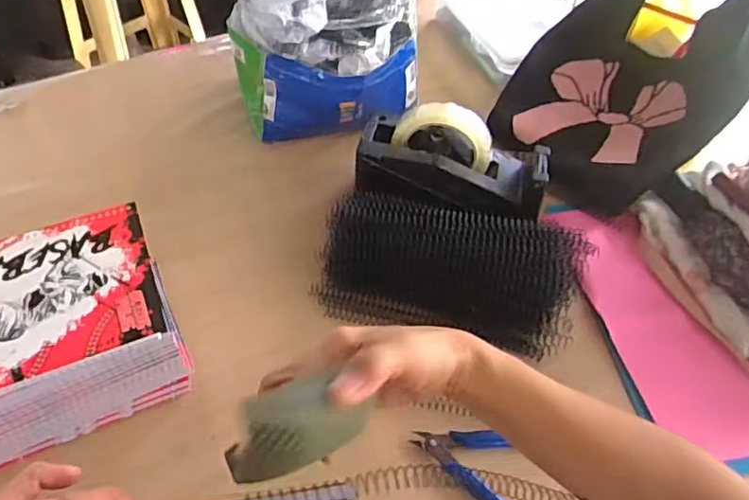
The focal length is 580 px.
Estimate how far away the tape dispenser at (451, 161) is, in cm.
63.9
